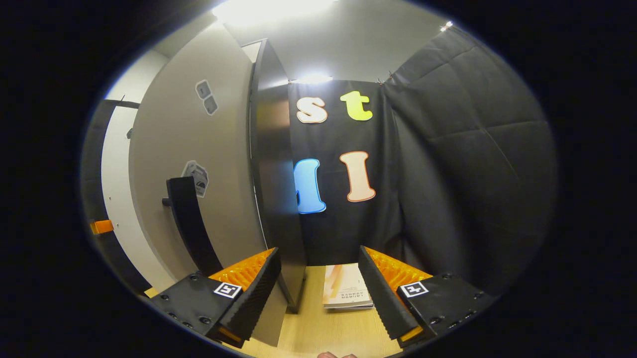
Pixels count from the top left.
Question: How far away does the surface at 225,246 sit from the point where this was shot?
a. 188 mm
b. 91 mm
Answer: a.

Question: I need to know: is the surface at 328,141 over 2000 mm from the camera?
a. No
b. Yes
Answer: a.

Question: From where this photo was taken, how far away is the surface at 413,254?
a. 697 mm
b. 389 mm
c. 1251 mm
d. 217 mm
Answer: a.

Question: what is distance between the surface at 448,183 and the surface at 281,280
a. 484 mm
b. 733 mm
Answer: b.

Question: Estimate the true distance between the surface at 413,254 and the surface at 366,262.
a. 850 mm
b. 1663 mm
c. 434 mm
d. 3254 mm
Answer: a.

Question: Between the surface at 366,262 and the surface at 257,83, how much farther out is the latter?
a. 164 mm
b. 693 mm
c. 80 mm
d. 337 mm
Answer: a.

